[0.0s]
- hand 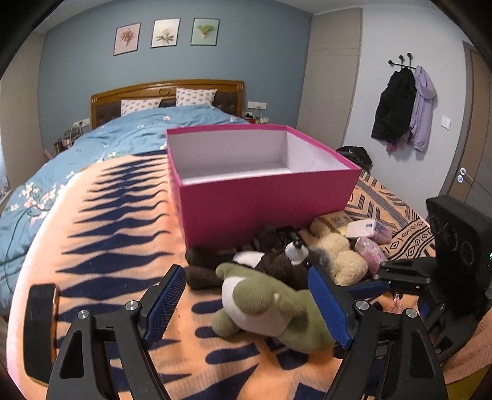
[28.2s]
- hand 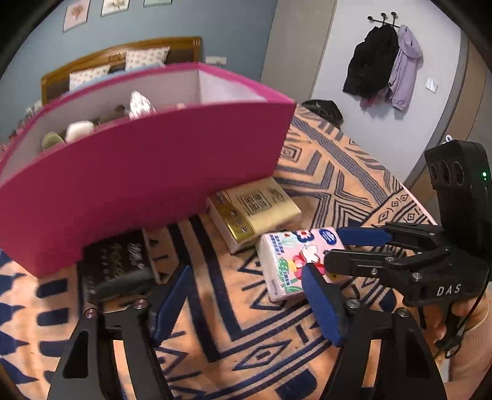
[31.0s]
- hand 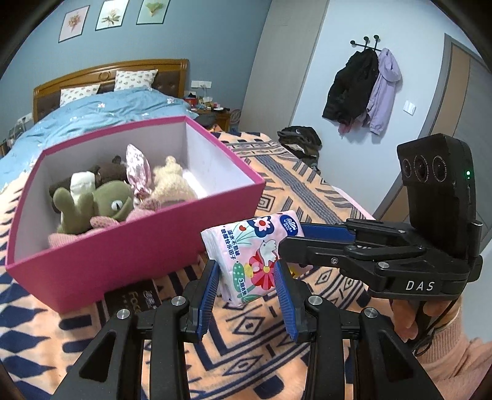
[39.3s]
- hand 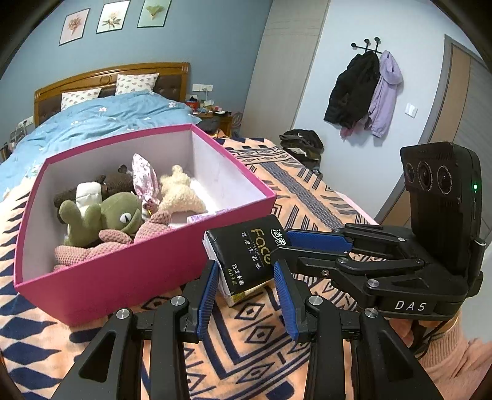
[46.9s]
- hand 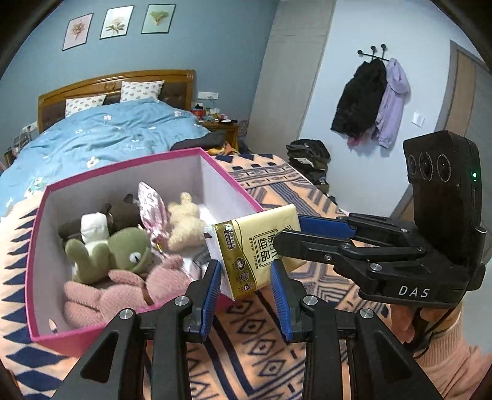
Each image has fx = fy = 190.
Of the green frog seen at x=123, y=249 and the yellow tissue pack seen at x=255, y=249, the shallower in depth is the yellow tissue pack.
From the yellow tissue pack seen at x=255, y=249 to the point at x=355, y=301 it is 10.4 inches.
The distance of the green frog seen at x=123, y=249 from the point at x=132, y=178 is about 5.2 inches.
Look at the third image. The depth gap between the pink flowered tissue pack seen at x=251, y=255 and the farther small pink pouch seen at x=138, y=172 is 5.3 inches.
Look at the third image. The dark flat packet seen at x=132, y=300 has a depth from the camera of 6.2 inches.
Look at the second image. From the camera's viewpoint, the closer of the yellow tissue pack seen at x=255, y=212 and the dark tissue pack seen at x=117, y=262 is the dark tissue pack.
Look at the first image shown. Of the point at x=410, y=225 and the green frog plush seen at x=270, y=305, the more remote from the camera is the point at x=410, y=225.
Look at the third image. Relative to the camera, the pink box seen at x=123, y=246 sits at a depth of 5.2 inches.
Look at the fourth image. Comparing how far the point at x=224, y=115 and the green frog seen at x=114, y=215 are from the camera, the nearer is the green frog seen at x=114, y=215.
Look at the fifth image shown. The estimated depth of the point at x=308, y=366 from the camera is 1.9 inches.
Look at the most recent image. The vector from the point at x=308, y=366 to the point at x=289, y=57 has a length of 89.5 inches.
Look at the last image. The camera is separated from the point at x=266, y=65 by 67.9 inches.
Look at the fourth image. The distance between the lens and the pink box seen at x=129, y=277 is 5.5 inches.
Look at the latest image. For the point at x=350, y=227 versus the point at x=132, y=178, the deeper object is the point at x=132, y=178.
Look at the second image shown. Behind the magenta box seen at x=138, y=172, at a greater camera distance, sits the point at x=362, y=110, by 39.9 inches.
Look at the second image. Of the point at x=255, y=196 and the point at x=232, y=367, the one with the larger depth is the point at x=255, y=196.
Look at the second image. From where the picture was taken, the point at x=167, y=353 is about 3.9 inches away.
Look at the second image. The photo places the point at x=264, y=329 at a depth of 4.9 inches.
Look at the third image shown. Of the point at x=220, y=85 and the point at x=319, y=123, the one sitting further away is the point at x=220, y=85.
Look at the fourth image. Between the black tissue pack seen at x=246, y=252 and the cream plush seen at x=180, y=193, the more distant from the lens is the cream plush.
